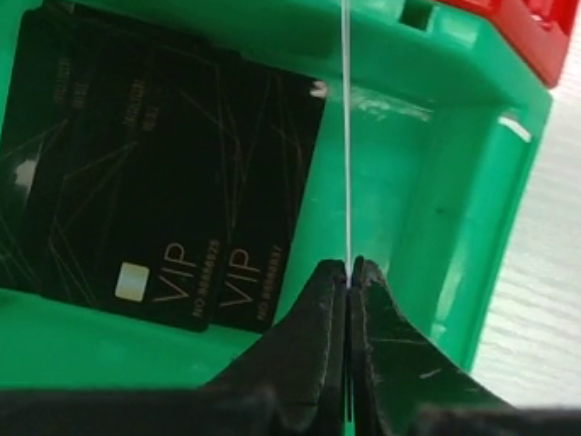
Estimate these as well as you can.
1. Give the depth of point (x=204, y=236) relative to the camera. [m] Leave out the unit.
0.214
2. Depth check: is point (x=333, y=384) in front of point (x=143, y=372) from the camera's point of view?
Yep
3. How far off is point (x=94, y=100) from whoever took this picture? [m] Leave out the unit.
0.210
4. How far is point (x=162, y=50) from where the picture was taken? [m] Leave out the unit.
0.210
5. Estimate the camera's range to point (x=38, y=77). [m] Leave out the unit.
0.209
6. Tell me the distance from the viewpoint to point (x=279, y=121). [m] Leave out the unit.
0.214
